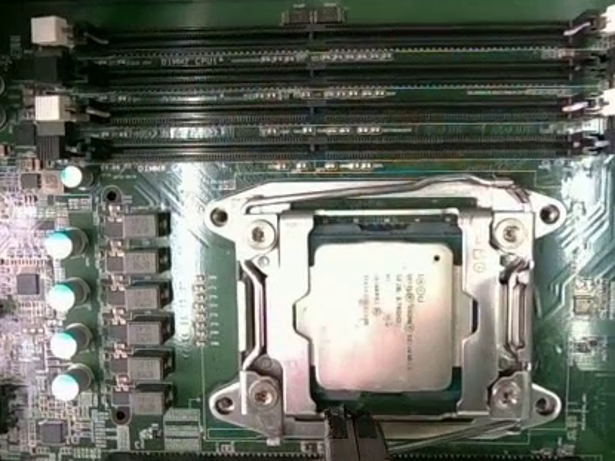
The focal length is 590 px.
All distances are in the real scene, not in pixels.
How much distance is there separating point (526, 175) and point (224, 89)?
0.292 feet

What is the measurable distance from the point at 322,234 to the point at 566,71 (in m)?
0.080

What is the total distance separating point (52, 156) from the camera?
0.507 ft

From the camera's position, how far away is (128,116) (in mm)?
168

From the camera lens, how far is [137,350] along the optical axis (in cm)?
17.5

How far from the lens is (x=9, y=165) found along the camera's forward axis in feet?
0.573

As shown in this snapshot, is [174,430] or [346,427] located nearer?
[346,427]

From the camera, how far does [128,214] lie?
0.552 ft

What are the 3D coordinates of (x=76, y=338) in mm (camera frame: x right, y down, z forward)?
(-66, 31, 169)

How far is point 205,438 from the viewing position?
0.177 meters

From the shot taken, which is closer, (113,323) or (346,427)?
(346,427)

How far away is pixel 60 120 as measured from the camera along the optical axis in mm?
156

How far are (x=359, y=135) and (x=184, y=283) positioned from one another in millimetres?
67

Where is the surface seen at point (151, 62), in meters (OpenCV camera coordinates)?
(-0.044, -0.048, 0.169)

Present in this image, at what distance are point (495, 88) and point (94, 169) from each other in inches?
4.60

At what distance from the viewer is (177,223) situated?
17.2 cm

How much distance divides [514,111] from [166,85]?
0.320 ft

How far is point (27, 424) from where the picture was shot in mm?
180

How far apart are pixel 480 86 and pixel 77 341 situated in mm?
135

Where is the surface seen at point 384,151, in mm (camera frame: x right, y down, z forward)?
(22, -22, 165)
